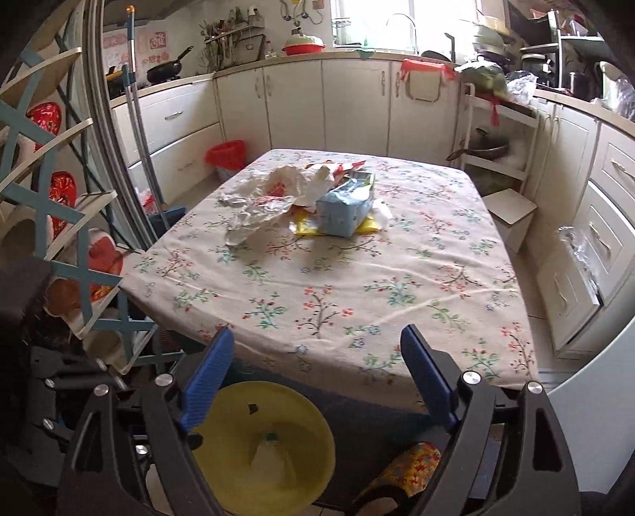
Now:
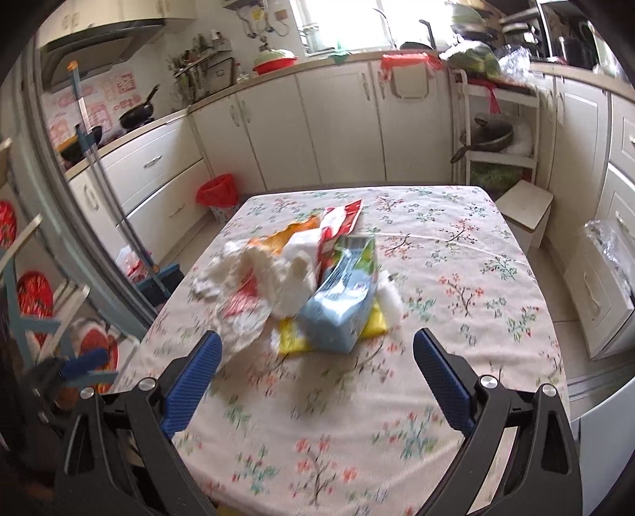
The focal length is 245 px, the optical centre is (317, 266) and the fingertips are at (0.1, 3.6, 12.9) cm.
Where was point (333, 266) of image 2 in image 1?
[343, 184]
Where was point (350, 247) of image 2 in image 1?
[356, 177]
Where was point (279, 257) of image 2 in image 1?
[306, 170]
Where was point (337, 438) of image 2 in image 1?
[338, 287]
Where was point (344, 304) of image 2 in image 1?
[351, 198]
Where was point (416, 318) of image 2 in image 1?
[400, 228]
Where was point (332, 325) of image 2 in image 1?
[343, 203]
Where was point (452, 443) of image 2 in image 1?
[428, 301]
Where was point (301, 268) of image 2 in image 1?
[324, 172]
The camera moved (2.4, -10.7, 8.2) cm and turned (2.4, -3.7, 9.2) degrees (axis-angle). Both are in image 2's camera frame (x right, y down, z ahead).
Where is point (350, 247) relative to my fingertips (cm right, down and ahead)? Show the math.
In image 1: (356, 177)
Lens distortion: too large to triangulate
Depth ≈ 26.4 cm
Right of the camera = (x - centre x) * depth / focal length = (350 - 317) * 26.4 / 245 = 3.6 cm
Down from the camera = (y - centre y) * depth / focal length = (247 - 266) * 26.4 / 245 = -2.0 cm
From the fingertips = (right, down, depth) - fingertips = (3.6, -2.0, 26.4) - (0.1, 3.6, 12.9) = (3.5, -5.6, 13.5) cm
Between the fingers? no
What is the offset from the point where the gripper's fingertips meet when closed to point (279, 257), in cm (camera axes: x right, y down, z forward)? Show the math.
In image 1: (306, 170)
Lens distortion: too large to triangulate
Depth ≈ 24.3 cm
Right of the camera = (x - centre x) * depth / focal length = (279 - 317) * 24.3 / 245 = -3.8 cm
Down from the camera = (y - centre y) * depth / focal length = (257 - 266) * 24.3 / 245 = -0.9 cm
From the fingertips = (right, down, depth) - fingertips = (-3.8, -0.9, 24.3) - (0.1, 3.6, 12.9) = (-3.9, -4.5, 11.4) cm
Between the fingers? no
